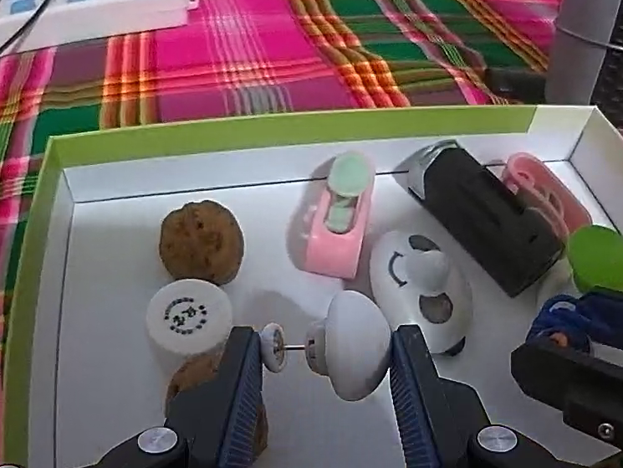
Physically, between the black box near 487,218 and the white mushroom-shaped knob, the wider object is the black box.
The small white cap near 274,347 sits, compared with the green lid, to the left in the photo.
The displacement taking the white mushroom-shaped knob near 354,342 to the panda-faced dome near 421,281, expressed in the camera's left/right, up/down and forward/back, is 1 inch right, 0 inches up and 2 inches forward.
